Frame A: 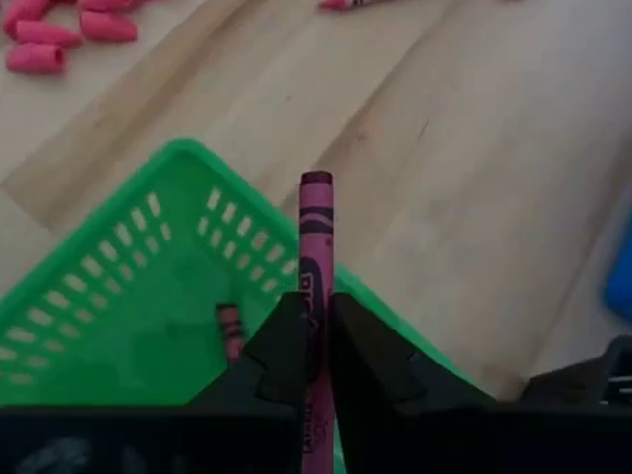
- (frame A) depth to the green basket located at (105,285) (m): 0.17
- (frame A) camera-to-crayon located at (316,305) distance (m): 0.10
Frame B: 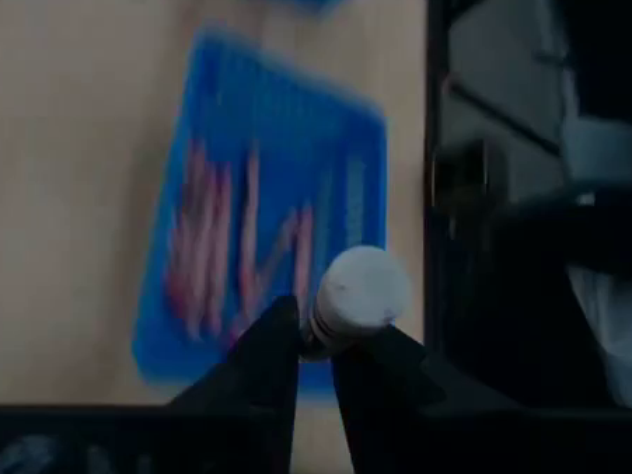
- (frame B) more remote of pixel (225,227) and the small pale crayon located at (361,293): pixel (225,227)
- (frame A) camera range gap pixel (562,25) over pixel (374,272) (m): 0.08
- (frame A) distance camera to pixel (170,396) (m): 0.17
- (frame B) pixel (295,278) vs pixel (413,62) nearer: pixel (295,278)
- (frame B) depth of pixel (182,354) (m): 0.22
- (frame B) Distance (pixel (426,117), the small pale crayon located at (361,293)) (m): 0.33
